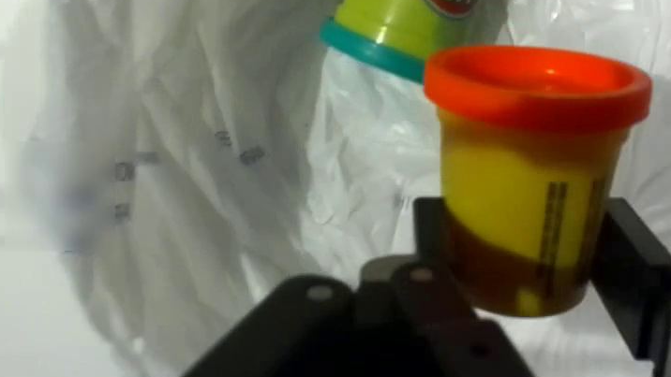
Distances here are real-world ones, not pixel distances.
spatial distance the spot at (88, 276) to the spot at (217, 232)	0.063 m
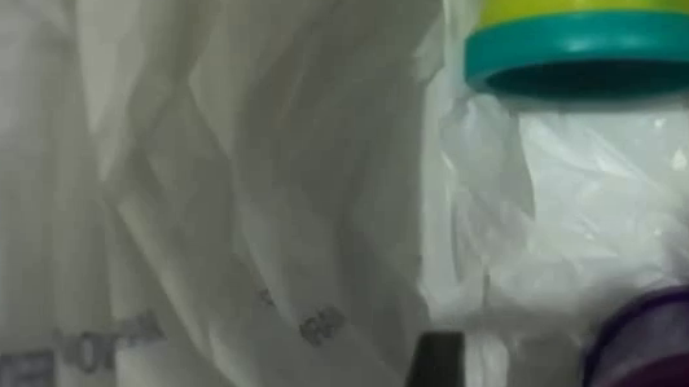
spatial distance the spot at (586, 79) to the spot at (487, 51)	0.031 m
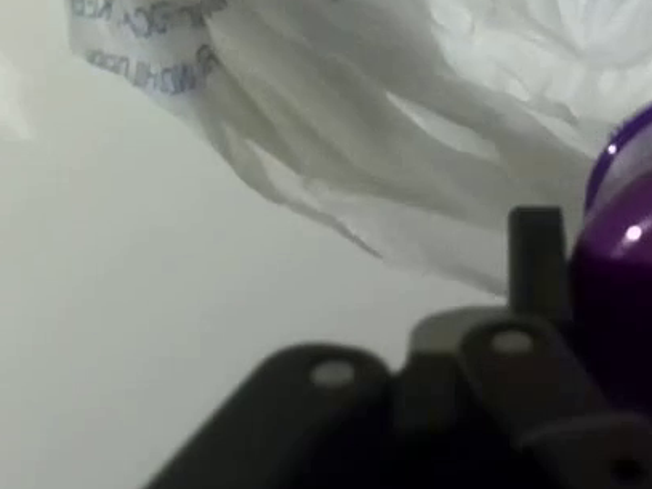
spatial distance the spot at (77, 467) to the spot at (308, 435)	0.341 m
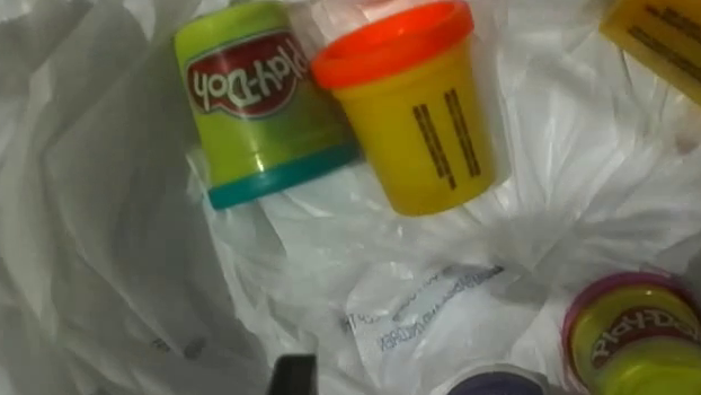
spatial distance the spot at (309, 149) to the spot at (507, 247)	0.083 m
